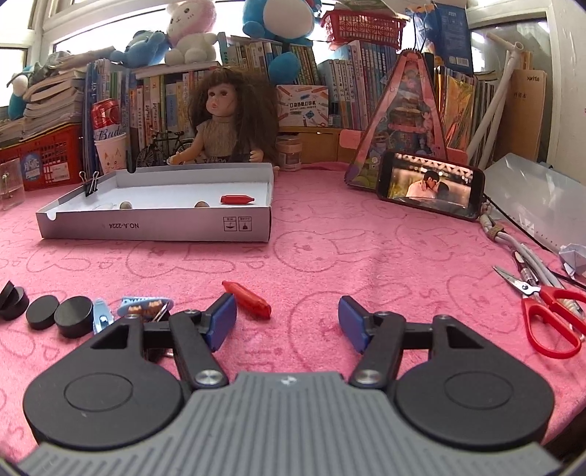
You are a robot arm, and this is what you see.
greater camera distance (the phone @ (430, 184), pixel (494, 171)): Pixel (494, 171)
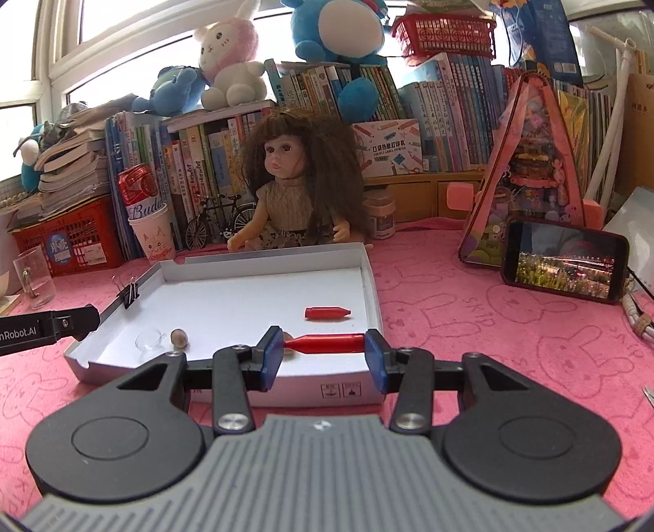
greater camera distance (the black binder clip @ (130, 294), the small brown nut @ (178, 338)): The black binder clip
